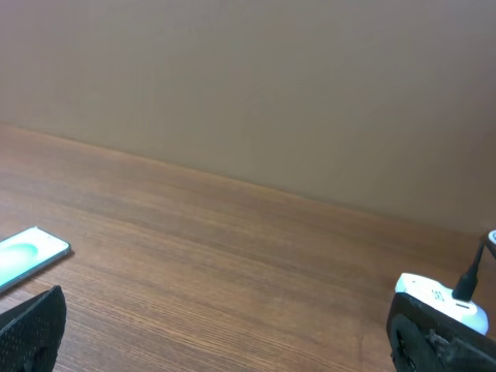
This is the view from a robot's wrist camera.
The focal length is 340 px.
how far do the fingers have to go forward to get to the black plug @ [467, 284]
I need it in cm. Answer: The along-axis distance from the fingertips to the black plug @ [467, 284] works out to 17.5 cm.
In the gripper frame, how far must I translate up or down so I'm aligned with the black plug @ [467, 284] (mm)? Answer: The up/down offset of the black plug @ [467, 284] from the tool axis, in the gripper's own frame, is 144 mm down.
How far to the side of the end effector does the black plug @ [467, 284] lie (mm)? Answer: For the fingers to line up with the black plug @ [467, 284], the hand should shift 225 mm to the right.
